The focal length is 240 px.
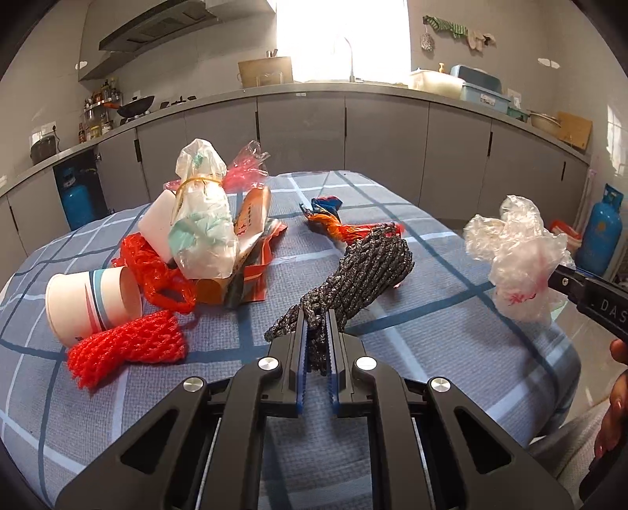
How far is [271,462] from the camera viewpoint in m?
0.093

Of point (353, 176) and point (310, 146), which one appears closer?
point (353, 176)

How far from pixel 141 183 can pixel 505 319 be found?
5.792 ft

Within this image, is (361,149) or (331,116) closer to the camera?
(331,116)

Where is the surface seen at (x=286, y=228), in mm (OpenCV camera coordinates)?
(-35, -37, 304)

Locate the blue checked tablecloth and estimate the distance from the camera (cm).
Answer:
(451, 353), 14.6 cm

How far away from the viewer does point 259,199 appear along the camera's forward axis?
26.6cm

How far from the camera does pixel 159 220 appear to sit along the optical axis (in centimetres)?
20.7

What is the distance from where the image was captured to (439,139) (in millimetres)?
1026

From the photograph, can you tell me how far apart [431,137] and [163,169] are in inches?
60.09

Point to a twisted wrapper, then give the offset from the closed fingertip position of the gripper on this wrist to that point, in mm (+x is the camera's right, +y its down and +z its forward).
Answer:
[334, 224], offset (22, -72, 137)

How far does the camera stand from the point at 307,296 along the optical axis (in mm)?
138

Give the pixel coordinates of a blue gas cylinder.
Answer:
[603,232]

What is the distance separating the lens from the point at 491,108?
1.020 metres

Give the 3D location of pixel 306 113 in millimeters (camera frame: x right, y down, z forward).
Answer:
(-39, -699, 1021)

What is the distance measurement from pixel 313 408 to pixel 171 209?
0.214 metres

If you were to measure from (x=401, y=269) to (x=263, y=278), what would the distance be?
0.125 m

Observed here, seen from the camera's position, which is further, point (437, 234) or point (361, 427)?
point (437, 234)

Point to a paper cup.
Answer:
(92, 306)

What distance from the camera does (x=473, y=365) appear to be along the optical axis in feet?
0.439

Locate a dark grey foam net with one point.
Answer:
(365, 271)

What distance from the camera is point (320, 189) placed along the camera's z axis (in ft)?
1.411
